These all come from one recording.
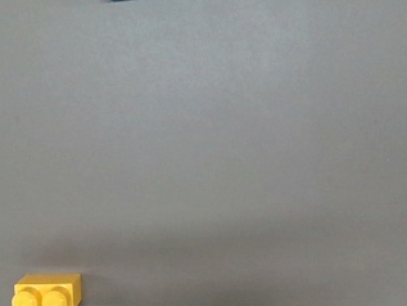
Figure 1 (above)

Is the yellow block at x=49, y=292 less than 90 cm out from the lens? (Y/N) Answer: Y
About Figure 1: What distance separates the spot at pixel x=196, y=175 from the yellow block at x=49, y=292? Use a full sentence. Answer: A straight line from the spot at pixel x=196, y=175 to the yellow block at x=49, y=292 would be 19.9 cm long.
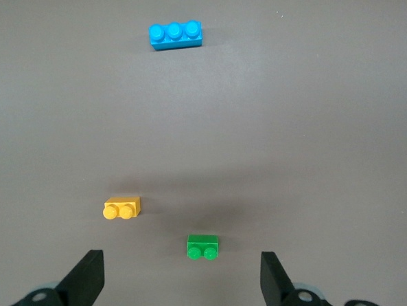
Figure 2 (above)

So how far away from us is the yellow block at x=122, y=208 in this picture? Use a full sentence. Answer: From the lens, the yellow block at x=122, y=208 is about 51.1 cm away.
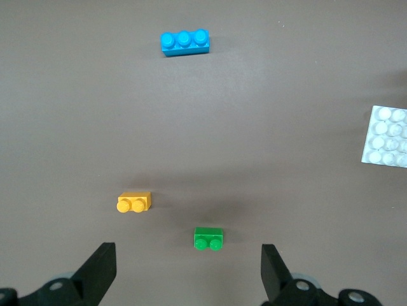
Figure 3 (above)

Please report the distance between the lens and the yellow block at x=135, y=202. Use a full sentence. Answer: In this image, the depth of the yellow block at x=135, y=202 is roughly 51.6 cm.
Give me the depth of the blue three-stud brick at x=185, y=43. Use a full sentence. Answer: The camera depth at the blue three-stud brick at x=185, y=43 is 47.1 cm.
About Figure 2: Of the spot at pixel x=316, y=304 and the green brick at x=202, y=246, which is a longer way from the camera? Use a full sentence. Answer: Out of the spot at pixel x=316, y=304 and the green brick at x=202, y=246, the one further from the camera is the green brick at x=202, y=246.
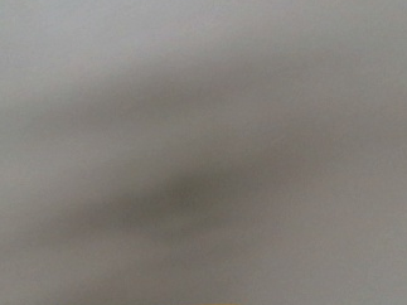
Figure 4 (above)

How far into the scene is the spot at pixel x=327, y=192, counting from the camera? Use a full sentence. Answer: From where the picture was taken, the spot at pixel x=327, y=192 is about 36.2 cm away.
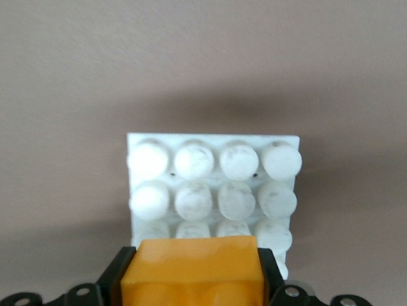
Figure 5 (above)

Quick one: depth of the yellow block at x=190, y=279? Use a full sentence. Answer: The camera sees the yellow block at x=190, y=279 at a depth of 12.4 cm.
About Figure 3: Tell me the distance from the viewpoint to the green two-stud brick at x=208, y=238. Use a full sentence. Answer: The range from the camera to the green two-stud brick at x=208, y=238 is 53.5 cm.
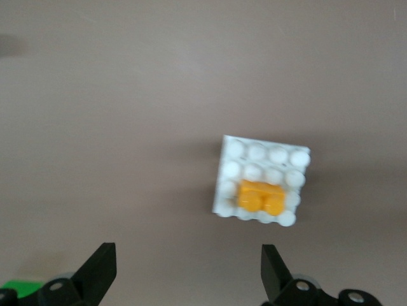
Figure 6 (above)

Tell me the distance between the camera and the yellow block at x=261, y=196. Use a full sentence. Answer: The yellow block at x=261, y=196 appears at a camera distance of 34.6 cm.
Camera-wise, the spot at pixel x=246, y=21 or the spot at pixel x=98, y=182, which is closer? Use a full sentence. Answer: Of the spot at pixel x=246, y=21 and the spot at pixel x=98, y=182, nearest the camera position is the spot at pixel x=246, y=21.
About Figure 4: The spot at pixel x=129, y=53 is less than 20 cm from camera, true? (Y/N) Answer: N
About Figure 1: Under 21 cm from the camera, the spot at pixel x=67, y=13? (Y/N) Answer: N
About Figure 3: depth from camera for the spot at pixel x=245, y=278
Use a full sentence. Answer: The spot at pixel x=245, y=278 appears at a camera distance of 59.4 cm.
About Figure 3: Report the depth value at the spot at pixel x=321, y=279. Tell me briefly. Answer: The spot at pixel x=321, y=279 sits 59.5 cm from the camera.
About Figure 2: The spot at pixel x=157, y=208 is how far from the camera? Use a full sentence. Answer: The z-distance from the camera to the spot at pixel x=157, y=208 is 56.3 cm.
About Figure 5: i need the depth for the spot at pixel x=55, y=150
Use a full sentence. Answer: The photo places the spot at pixel x=55, y=150 at a depth of 22.1 cm.
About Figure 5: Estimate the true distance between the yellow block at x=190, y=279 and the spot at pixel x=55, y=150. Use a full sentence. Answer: distance from the yellow block at x=190, y=279 to the spot at pixel x=55, y=150 is roughly 15.2 cm
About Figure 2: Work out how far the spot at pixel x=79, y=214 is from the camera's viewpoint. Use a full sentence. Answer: Relative to the camera, the spot at pixel x=79, y=214 sits at a depth of 56.3 cm.
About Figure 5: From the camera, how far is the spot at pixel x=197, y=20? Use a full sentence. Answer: The distance between the lens and the spot at pixel x=197, y=20 is 20.1 cm.
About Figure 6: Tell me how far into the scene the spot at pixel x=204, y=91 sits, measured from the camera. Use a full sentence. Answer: Relative to the camera, the spot at pixel x=204, y=91 sits at a depth of 36.6 cm.
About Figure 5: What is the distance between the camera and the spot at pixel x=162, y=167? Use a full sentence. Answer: Relative to the camera, the spot at pixel x=162, y=167 sits at a depth of 20.8 cm.
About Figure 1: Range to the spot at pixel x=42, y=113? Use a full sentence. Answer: From the look of it, the spot at pixel x=42, y=113 is 53.9 cm from the camera.
